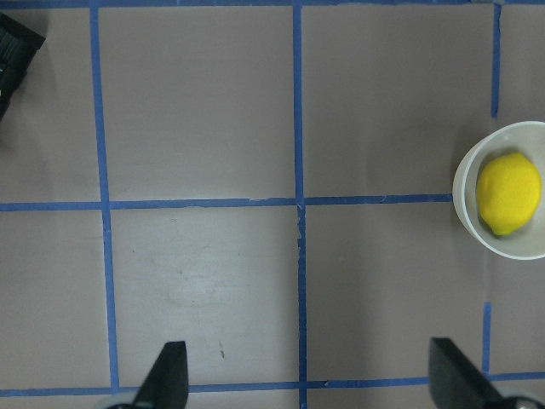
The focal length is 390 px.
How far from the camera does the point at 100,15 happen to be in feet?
1.524

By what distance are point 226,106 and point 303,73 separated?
0.101 metres

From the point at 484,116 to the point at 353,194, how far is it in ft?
0.620

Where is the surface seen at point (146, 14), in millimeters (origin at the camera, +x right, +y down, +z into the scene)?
(-154, -224, 466)

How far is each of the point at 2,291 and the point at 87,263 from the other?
4.45 inches

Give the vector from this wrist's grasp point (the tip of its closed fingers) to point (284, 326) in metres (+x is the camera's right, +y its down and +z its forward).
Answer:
(-0.001, 0.100, 0.346)

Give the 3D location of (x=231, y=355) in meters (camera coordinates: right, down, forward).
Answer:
(-0.058, 0.196, 0.508)

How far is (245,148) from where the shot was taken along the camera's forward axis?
19.05 inches

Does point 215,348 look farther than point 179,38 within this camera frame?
Yes

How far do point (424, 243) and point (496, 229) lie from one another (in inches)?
3.25

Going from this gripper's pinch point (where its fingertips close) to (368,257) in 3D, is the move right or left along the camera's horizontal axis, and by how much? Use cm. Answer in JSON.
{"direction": "right", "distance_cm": 10.5}

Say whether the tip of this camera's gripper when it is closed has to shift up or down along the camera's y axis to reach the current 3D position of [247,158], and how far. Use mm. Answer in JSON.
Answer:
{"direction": "up", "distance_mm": 114}

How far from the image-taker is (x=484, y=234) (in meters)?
0.475

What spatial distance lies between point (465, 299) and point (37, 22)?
629 mm

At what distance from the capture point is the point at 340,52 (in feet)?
1.562

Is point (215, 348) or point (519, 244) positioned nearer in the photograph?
point (519, 244)

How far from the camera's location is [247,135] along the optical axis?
0.482 metres

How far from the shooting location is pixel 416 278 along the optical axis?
50.6 centimetres

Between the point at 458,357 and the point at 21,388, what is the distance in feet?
1.871

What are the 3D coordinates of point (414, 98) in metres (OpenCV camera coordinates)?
(0.170, -0.130, 0.484)

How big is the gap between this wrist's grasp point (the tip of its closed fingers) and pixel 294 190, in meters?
0.339

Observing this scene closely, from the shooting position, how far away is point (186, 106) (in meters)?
0.477

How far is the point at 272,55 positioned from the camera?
1.556 ft

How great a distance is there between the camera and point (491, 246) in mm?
438
